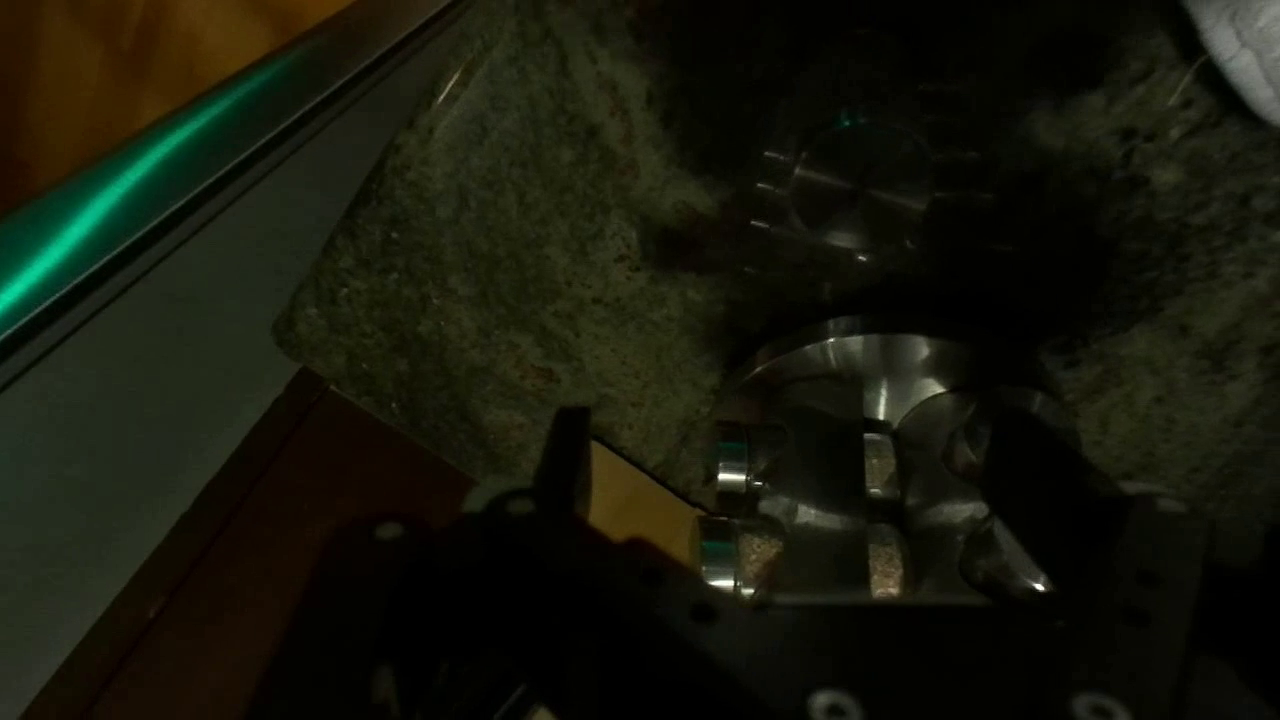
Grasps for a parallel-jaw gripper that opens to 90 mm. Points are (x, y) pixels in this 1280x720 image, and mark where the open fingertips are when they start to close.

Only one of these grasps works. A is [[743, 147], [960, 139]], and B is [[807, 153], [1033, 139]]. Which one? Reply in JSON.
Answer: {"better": "A", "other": "finger_hits_object"}

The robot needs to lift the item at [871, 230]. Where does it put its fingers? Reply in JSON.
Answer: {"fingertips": [[744, 164], [958, 137]]}

